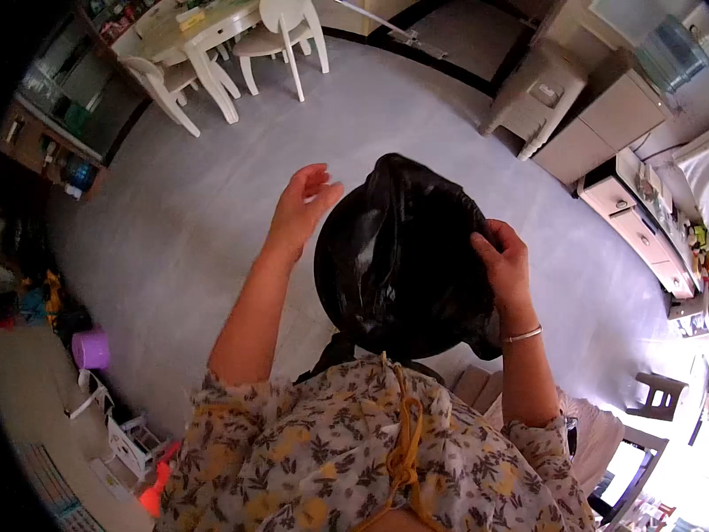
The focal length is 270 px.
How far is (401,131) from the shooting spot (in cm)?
147.2

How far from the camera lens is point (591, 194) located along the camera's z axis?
3.839 ft

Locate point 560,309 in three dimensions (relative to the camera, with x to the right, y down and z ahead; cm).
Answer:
(118.1, 25.0, 122.4)

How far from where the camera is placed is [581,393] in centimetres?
118.7

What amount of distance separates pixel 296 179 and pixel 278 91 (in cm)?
162.2

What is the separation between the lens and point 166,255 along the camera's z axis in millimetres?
1340

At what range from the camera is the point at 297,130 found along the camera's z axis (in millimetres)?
1452

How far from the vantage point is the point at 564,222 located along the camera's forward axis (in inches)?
50.08

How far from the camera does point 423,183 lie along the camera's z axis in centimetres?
32.9

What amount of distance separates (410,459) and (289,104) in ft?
5.993

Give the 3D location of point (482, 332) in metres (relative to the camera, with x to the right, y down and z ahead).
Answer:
(0.165, 0.087, 0.318)

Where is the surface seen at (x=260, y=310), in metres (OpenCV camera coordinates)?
(-0.111, 0.050, 0.300)

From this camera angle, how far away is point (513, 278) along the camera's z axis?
11.17 inches

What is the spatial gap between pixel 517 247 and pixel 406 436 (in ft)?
0.880

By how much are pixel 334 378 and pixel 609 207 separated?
1.926 m

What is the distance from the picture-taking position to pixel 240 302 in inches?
11.79

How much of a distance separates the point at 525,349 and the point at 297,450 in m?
0.289
